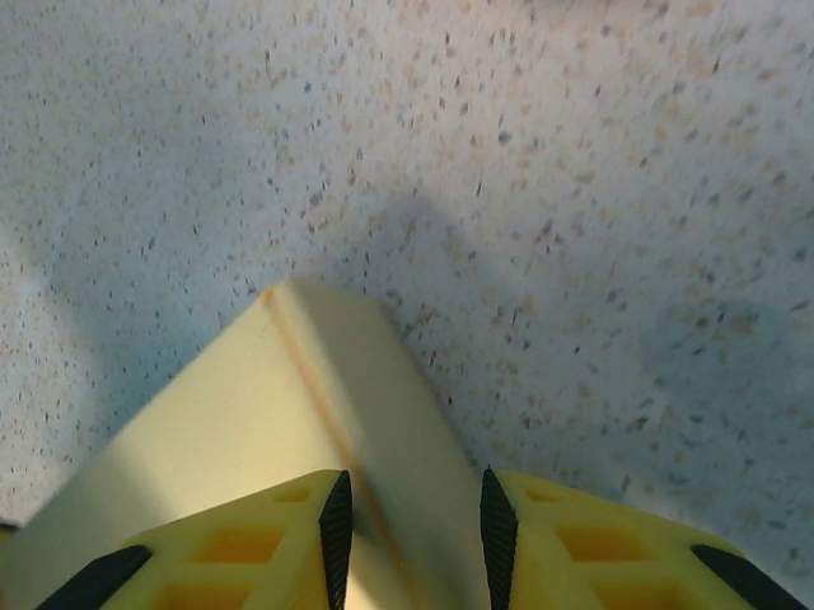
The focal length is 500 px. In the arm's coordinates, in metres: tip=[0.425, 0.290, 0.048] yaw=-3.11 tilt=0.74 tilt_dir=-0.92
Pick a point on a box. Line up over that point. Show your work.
Box: pixel (318, 406)
Spot straight below the gripper: (438, 484)
Gap right in the image: about -0.021 m
Gap up in the image: about 0.017 m
Image right, in the arm's axes = (cos(yaw), sin(yaw)) = (cos(-3.11), sin(-3.11)) = (-1.000, -0.032)
Image up, in the arm's axes = (-sin(yaw), cos(yaw)) = (0.032, -1.000)
Move = gap right * image right + gap up * image up = -0.021 * (-1.000, -0.032) + 0.017 * (0.032, -1.000) = (0.022, -0.016) m
New position = tip + move = (0.425, 0.290) + (0.022, -0.016) = (0.447, 0.274) m
Length of the move = sqrt(0.022^2 + (-0.016)^2) = 0.027 m
Lined up before moving (within 0.02 m)? 0.027 >= 0.02, so no
